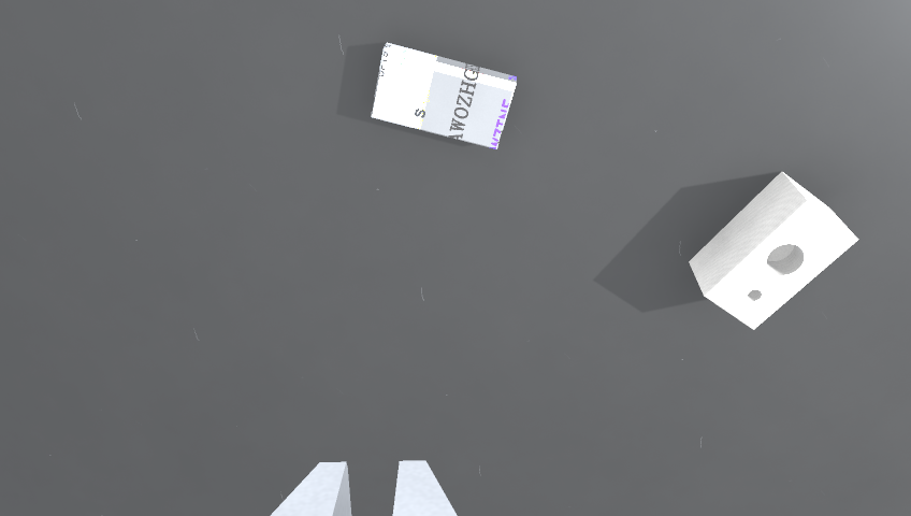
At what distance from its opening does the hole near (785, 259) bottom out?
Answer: about 14 mm
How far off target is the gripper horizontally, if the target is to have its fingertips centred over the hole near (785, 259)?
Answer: about 189 mm
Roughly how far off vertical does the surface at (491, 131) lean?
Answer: about 90 degrees
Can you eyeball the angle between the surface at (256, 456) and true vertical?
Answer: about 90 degrees
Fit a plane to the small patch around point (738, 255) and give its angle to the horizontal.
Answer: about 89 degrees
